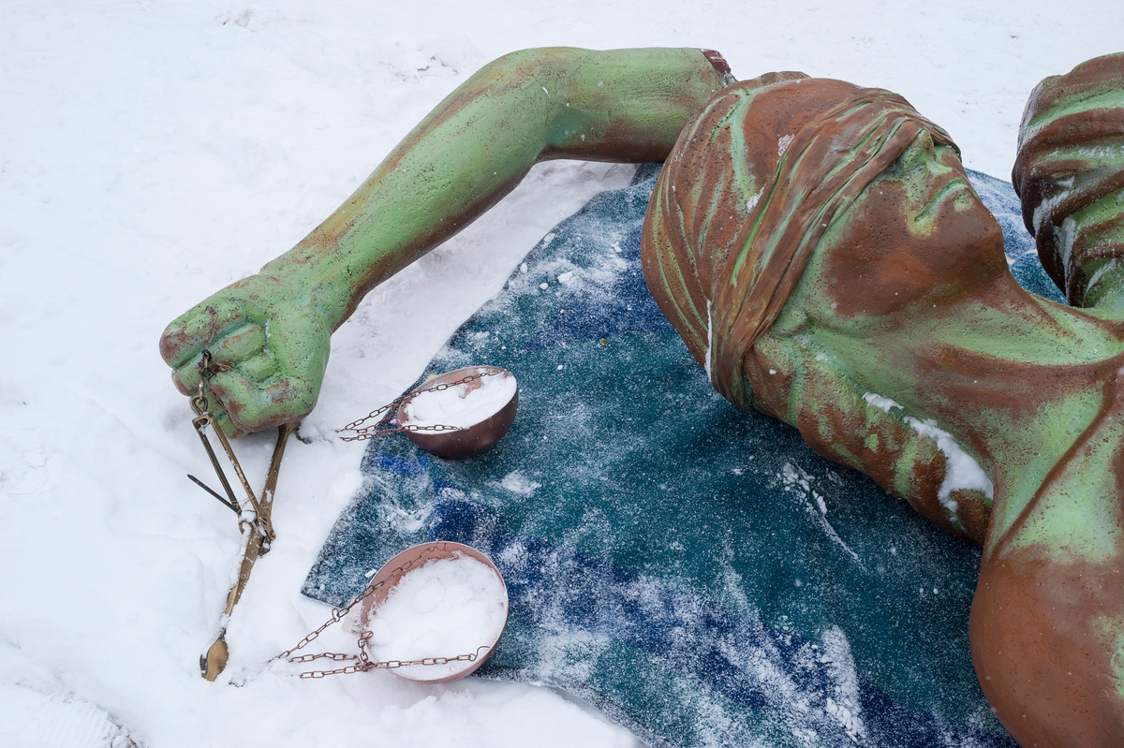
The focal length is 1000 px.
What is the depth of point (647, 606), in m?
1.32
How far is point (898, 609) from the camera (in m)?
1.31
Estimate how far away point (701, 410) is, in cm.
155.8
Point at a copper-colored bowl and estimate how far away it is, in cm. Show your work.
Position in the image: (418, 562)
Opposite edges: (397, 555), (485, 661)
Size in the image = √((485 − 397)² + (661 − 555)²) = 138 px
Physical size ≈ 18.0 cm
Depth = focal length × physical size ÷ size in the image = 1000 × 18.0 ÷ 138 = 130.4 cm
